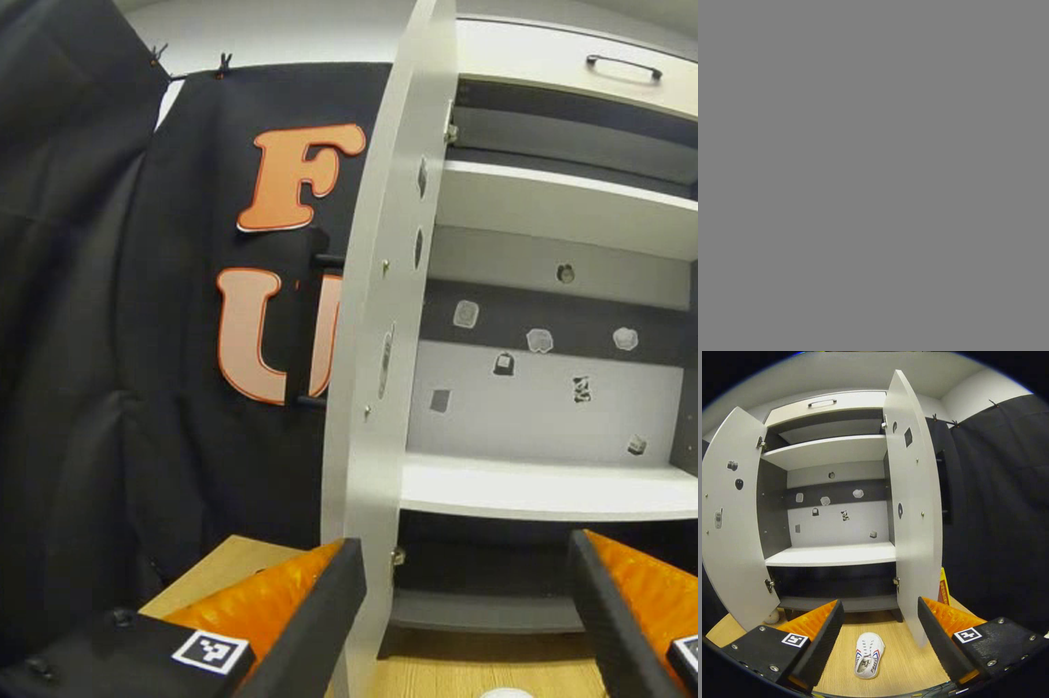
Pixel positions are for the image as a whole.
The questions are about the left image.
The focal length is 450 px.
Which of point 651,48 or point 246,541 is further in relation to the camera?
point 246,541

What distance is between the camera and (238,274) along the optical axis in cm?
97.5

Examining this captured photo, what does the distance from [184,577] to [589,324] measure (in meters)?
0.976

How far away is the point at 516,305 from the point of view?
0.757 metres

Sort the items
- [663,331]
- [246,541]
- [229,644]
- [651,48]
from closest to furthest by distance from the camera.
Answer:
[229,644], [651,48], [663,331], [246,541]

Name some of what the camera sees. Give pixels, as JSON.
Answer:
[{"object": "small square black-and-white tag", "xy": [208, 651]}]

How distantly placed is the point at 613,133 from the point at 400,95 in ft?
1.821

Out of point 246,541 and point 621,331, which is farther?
point 246,541

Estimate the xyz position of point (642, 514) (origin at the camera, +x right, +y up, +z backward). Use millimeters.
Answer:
(348, -243, -419)

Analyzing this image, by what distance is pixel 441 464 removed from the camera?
0.677 meters

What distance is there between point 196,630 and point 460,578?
634 mm

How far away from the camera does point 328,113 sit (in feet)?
3.144

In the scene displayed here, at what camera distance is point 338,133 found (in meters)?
0.946

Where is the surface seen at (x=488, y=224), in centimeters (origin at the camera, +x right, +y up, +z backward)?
(24.6, 26.0, -74.2)

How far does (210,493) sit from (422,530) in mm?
537

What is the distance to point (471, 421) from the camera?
0.770m

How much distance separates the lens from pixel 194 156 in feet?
3.356

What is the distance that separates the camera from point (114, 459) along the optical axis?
3.011 feet
